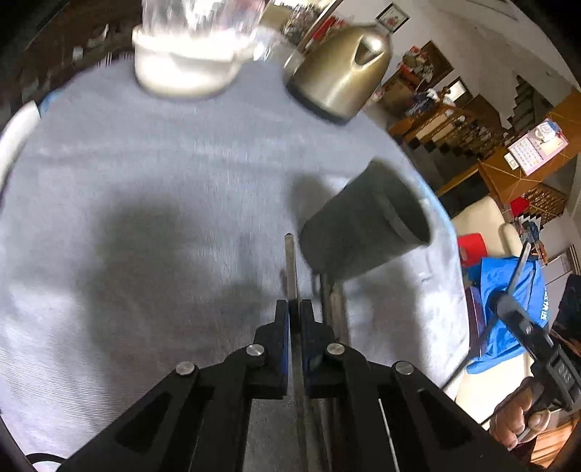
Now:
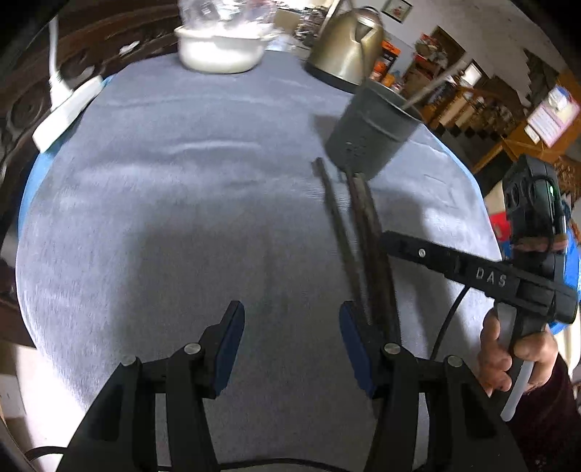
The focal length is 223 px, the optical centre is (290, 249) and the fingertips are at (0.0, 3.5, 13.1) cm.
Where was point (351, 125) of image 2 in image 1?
[335, 227]
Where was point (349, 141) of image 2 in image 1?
[330, 243]
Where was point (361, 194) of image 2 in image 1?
[336, 317]
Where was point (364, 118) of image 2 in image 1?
[353, 225]
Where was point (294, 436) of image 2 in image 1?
out of view
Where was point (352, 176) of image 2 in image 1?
[329, 290]
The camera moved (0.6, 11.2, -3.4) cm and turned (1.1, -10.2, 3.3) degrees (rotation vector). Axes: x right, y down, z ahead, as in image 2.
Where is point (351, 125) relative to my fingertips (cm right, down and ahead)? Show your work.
Match in image 1: (335, 227)
Lens distortion: too large to triangulate
Estimated depth ≈ 18.7 cm
Right of the camera ≈ 6.0 cm
Down from the camera ≈ -12.1 cm
Offset = (right, down, depth) − fingertips = (6.0, -12.1, 18.7) − (0.0, 3.5, 13.1) = (6.0, -15.6, 5.6) cm
Between the fingers? no
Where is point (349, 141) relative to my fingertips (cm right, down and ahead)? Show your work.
Match in image 1: (330, 243)
Lens distortion: too large to triangulate
Estimated depth ≈ 19.9 cm
Right of the camera ≈ 5.9 cm
Down from the camera ≈ -10.7 cm
Offset = (right, down, depth) − fingertips = (5.9, -10.7, 19.9) − (0.0, 3.5, 13.1) = (5.9, -14.2, 6.8) cm
Between the fingers? no
